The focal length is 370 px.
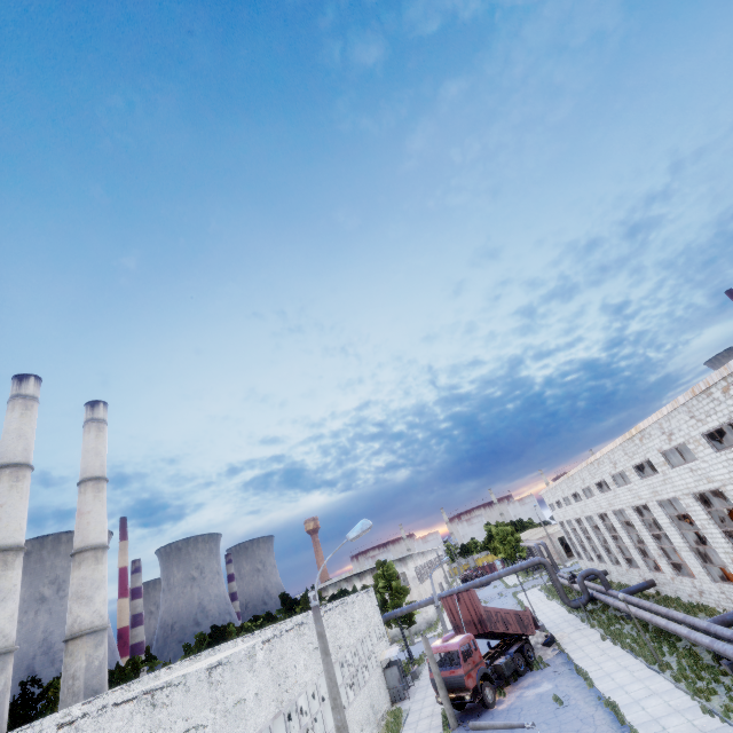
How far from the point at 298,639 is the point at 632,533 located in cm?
2865

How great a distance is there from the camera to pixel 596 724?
16.8 meters

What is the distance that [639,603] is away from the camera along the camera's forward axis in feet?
86.5

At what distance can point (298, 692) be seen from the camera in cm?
1791

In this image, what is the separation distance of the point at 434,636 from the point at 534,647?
23106 mm

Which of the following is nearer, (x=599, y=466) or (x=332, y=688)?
(x=332, y=688)

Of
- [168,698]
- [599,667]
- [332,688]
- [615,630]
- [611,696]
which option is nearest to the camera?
[332,688]

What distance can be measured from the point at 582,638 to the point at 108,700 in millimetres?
35386

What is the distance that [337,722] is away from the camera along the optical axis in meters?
9.77

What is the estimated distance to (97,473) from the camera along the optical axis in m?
34.8

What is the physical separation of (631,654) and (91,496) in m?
43.0

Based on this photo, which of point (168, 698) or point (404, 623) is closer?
point (168, 698)

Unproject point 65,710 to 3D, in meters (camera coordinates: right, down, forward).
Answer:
(-19.83, 22.70, 24.17)

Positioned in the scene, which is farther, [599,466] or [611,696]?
[599,466]

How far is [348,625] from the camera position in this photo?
88.4 feet

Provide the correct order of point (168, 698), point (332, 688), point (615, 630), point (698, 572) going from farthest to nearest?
point (615, 630)
point (698, 572)
point (168, 698)
point (332, 688)

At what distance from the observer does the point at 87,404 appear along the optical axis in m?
38.1

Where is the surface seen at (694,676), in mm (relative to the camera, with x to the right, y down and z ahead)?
(15710, 14833, 17547)

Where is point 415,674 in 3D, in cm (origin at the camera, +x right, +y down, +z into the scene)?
(440, 2782, 3316)

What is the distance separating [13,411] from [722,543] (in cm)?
5042

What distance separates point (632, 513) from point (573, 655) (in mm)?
11541

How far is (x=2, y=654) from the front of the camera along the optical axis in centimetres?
2283

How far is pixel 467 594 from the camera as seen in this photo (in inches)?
1030
